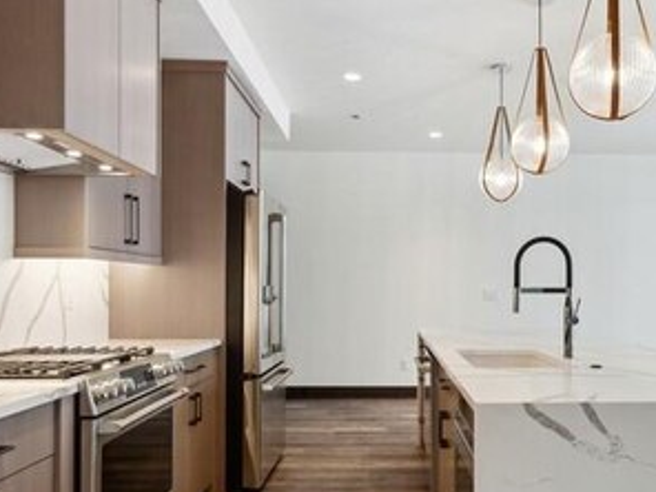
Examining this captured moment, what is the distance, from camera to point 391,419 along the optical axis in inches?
225

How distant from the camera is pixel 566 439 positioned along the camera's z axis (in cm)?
159

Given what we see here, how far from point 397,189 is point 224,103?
136 inches

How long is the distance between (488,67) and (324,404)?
12.3 feet

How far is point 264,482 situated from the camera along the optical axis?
3.94m

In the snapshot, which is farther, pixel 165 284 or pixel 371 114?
pixel 371 114

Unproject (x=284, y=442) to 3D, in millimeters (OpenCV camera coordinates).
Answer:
(-287, 1407, 4782)

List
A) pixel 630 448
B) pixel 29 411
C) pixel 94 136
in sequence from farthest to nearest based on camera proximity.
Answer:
1. pixel 94 136
2. pixel 29 411
3. pixel 630 448

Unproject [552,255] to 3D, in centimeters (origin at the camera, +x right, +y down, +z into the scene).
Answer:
(241, 11, 685)

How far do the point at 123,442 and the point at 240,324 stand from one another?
59.9 inches

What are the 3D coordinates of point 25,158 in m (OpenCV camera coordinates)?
(-1.09, -0.32, 2.64)

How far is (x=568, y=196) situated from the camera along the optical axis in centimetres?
689

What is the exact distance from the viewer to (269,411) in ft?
13.3

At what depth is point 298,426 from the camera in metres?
5.63

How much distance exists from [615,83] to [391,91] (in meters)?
2.93

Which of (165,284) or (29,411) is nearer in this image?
(29,411)

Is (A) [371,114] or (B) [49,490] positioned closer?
(B) [49,490]

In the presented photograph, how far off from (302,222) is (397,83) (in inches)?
102

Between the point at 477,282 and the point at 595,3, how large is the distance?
3.93 metres

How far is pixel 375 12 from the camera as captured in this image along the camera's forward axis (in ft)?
11.7

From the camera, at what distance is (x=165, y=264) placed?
3743mm

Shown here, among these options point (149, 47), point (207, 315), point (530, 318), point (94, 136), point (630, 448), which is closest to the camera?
point (630, 448)

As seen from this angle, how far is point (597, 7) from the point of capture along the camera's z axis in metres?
3.33
